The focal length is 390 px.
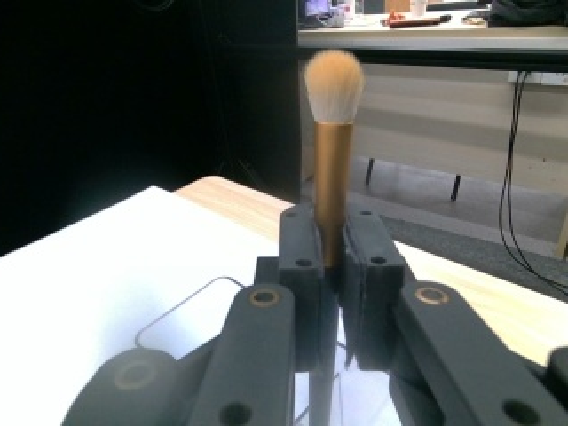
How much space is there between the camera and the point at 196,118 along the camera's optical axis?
150.8 cm

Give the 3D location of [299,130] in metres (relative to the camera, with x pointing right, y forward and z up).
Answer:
(0.052, 1.309, 0.281)

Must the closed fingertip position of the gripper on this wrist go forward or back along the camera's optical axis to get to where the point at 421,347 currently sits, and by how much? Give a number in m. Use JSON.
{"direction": "back", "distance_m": 0.050}

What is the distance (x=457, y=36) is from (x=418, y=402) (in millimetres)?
1316

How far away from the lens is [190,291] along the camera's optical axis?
0.366 meters

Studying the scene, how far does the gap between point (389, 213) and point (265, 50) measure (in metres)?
0.843

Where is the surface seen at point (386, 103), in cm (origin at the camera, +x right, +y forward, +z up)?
(37.9, 141.9, 40.5)

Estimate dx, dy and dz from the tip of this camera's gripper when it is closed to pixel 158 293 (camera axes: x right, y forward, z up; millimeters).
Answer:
(-131, 258, -69)

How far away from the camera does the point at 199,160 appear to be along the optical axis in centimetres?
157.2

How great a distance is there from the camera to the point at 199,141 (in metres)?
1.545

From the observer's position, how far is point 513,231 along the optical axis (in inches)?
56.42

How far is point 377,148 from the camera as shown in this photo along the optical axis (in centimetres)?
154.1

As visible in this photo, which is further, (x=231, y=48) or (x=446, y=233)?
(x=446, y=233)

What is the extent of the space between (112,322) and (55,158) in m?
1.002

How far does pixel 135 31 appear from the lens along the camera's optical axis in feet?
4.114

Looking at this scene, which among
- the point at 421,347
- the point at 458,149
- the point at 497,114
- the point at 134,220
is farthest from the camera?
the point at 458,149

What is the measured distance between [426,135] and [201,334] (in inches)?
49.93

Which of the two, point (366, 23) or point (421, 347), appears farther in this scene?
point (366, 23)

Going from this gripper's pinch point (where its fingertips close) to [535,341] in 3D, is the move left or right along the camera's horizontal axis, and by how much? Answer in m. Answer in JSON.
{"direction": "right", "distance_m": 0.188}

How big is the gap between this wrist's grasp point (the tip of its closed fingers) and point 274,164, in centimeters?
131.3

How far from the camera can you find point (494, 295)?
343mm

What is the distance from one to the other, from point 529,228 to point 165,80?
145.8 centimetres

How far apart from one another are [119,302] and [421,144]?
1.283 metres

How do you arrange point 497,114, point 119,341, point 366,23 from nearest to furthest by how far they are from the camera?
point 119,341, point 497,114, point 366,23

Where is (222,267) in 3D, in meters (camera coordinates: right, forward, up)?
(-0.062, 0.393, -0.055)

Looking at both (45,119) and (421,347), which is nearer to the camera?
(421,347)

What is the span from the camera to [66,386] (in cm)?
29.2
